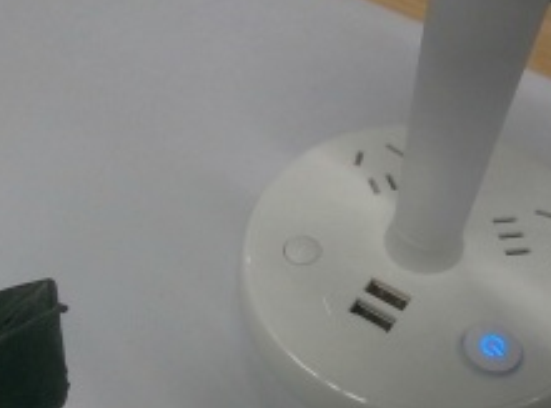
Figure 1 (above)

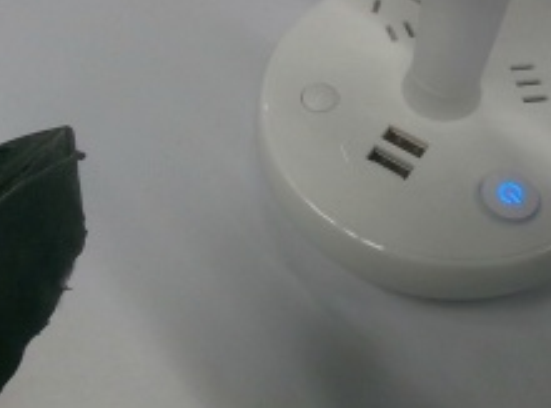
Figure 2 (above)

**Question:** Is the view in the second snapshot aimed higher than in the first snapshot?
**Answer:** no

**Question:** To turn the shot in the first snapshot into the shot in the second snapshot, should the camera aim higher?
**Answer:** no

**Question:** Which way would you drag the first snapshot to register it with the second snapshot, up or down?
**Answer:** up

